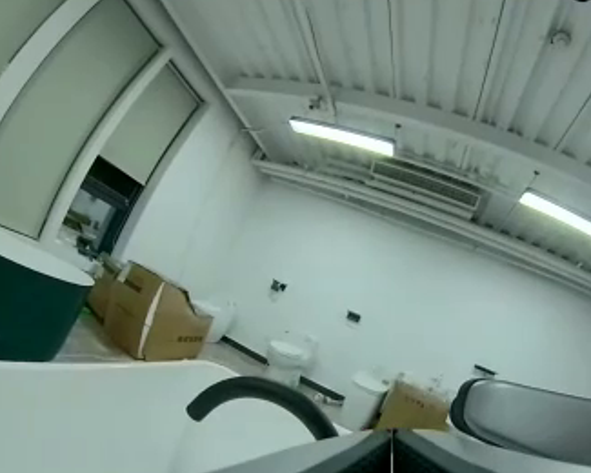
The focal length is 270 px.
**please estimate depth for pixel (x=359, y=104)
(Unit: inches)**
From the viewpoint of this photo, pixel (x=359, y=104) is 95.1 inches away.

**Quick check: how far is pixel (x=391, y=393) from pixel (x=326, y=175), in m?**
The estimated distance from pixel (x=326, y=175) to pixel (x=391, y=393) is 2.823 meters.

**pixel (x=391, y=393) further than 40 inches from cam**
Yes.

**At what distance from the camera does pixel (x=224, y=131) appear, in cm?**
The depth of pixel (x=224, y=131) is 373.4 centimeters.

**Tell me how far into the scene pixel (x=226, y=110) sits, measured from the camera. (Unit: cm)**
The distance from the camera to pixel (x=226, y=110) is 362.8 centimeters.

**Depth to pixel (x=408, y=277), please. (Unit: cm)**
Along the camera's viewing axis, pixel (x=408, y=277) is 321.4 centimeters out.

